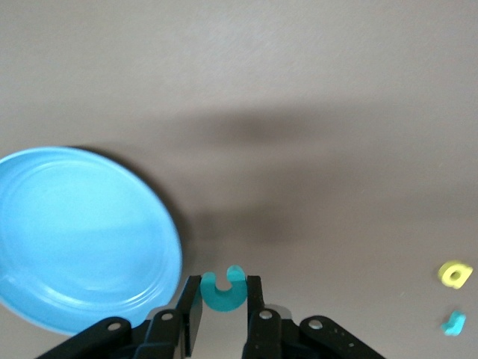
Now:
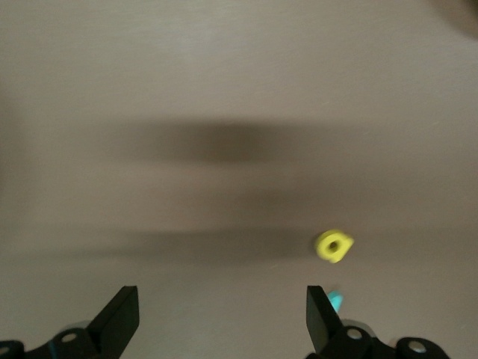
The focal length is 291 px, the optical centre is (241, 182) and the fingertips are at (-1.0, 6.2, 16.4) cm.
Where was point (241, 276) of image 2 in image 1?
[375, 303]
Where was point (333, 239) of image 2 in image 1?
[454, 269]
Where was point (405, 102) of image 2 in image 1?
out of view
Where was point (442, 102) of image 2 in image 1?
out of view
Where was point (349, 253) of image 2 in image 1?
[469, 279]
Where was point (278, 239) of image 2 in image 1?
[405, 272]
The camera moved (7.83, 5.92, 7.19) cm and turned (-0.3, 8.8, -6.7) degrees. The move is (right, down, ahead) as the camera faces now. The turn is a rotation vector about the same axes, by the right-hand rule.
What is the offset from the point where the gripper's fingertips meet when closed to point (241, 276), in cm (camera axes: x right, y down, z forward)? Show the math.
Same point in image 1: (375, 303)
Lens distortion: small
With the camera's turn undone = (375, 303) rotated by (0.3, -8.8, 6.7) degrees = (310, 306)
Disparity in x = 310 - 241 = 69 px
Pixels from centre = 310 - 241 = 69 px
Depth = (focal length · move right - pixels from centre · move ahead) / disparity = (291 · 7.83 - 69 · 7.19) / 69 = (2278.53 - 496.11) / 69 = 1782.42 / 69 = 25.8 cm
Right of the camera = (x - centre x) · depth / focal length = (241 - 241) · 25.8 / 291 = 0.0 cm
Down from the camera = (y - centre y) · depth / focal length = (276 - 182) · 25.8 / 291 = 8.3 cm
Offset = (right, down, depth) - fingertips = (0.0, 8.3, 25.8) - (-1.0, 6.2, 16.4) = (1.0, 2.1, 9.4) cm
If I closed now, would that point be between the fingertips? no
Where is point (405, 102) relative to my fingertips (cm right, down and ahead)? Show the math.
Same point in image 1: out of view, so can't triangulate
Depth ≈ 21.6 cm
Right of the camera ≈ 12.4 cm
Down from the camera ≈ -6.1 cm
Offset = (right, down, depth) - fingertips = (12.4, -6.1, 21.6) - (-1.0, 6.2, 16.4) = (13.4, -12.3, 5.2) cm
If I closed now, would that point be between the fingertips? no
